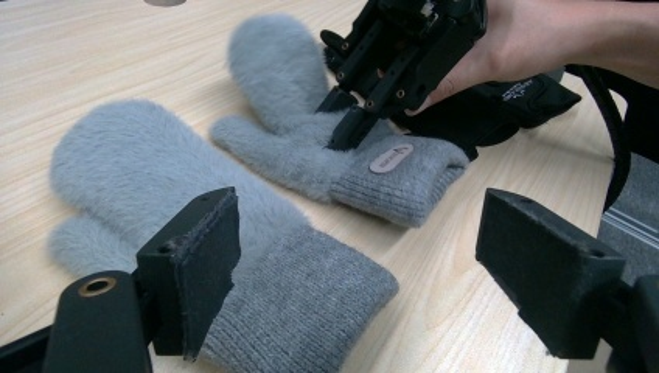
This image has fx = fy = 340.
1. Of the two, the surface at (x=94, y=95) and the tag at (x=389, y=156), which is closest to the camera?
The tag at (x=389, y=156) is closer to the camera.
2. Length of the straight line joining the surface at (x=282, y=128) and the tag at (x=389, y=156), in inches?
It's about 3.3 in.
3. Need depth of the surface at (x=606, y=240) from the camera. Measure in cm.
Looks like 106.6 cm.
